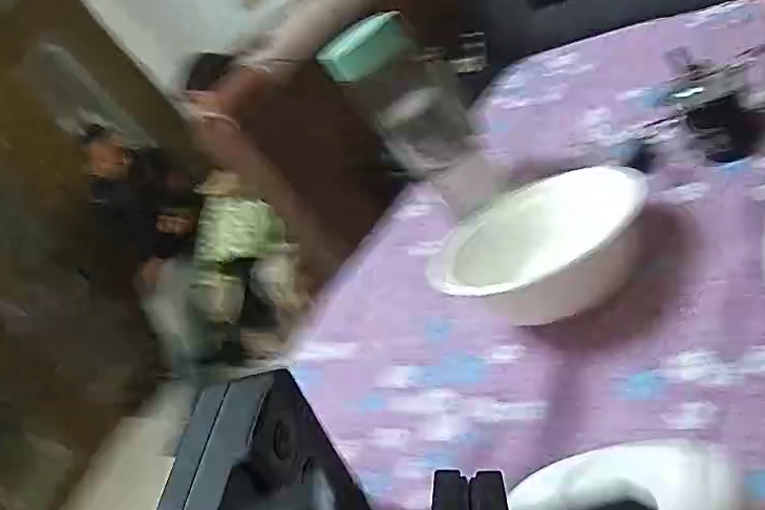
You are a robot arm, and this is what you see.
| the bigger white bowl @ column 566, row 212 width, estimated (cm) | 13.7 |
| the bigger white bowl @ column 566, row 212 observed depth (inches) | 18.2 |
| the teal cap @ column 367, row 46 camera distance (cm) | 49.1 |
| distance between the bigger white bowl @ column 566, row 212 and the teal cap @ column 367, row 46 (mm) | 211 |
